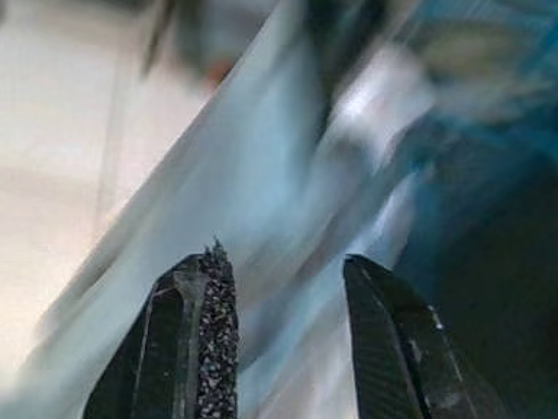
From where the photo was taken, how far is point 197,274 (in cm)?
9.6

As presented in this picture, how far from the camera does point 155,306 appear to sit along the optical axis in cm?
8.7

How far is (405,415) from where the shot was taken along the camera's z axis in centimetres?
8.1

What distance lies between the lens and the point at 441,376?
0.259 ft

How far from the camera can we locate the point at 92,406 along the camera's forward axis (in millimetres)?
77

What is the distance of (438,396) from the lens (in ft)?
0.253

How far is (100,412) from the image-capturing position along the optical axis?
7.5cm

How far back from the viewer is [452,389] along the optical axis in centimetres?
7.8

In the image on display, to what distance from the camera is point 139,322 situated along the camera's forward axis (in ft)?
0.273
